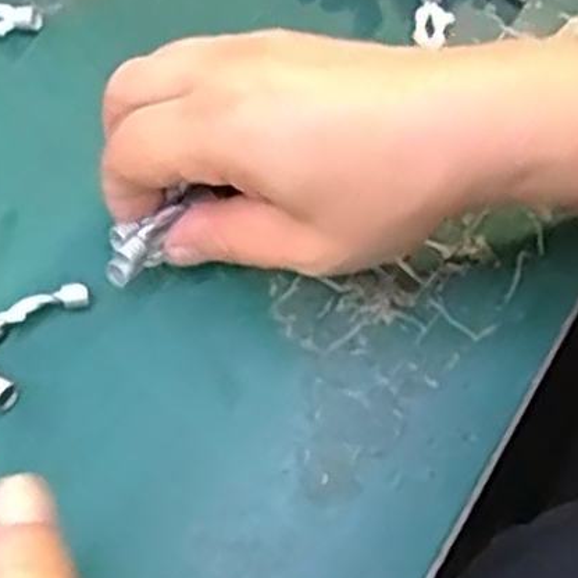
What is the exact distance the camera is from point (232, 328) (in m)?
0.331

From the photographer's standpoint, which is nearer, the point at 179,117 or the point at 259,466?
the point at 179,117

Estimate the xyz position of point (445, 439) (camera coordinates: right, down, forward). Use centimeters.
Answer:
(4.7, 4.5, 31.6)

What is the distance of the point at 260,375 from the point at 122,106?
9.3cm

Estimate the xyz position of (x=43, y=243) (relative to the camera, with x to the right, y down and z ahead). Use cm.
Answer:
(-8.1, -1.5, 34.1)

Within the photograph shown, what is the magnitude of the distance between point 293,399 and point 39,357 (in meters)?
0.080

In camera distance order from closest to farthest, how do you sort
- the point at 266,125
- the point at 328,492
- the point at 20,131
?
the point at 266,125
the point at 328,492
the point at 20,131

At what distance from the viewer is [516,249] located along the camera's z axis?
0.339 m

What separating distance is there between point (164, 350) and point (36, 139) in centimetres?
9.0

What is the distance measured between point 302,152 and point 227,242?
48 mm

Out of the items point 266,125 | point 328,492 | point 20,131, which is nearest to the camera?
point 266,125

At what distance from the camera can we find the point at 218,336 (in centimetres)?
33.1

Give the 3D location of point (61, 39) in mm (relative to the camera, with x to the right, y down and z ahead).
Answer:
(-83, -91, 373)

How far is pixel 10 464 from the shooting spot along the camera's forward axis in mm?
312

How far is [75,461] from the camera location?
0.313m

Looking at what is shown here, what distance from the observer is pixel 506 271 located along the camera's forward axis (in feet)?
1.106

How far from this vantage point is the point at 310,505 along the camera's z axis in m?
0.309

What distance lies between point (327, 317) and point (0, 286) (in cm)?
10.5

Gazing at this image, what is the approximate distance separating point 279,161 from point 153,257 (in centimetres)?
6.9

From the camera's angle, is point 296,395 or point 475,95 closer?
point 475,95

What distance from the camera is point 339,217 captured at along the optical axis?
280mm

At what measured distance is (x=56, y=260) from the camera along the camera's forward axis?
1.110ft
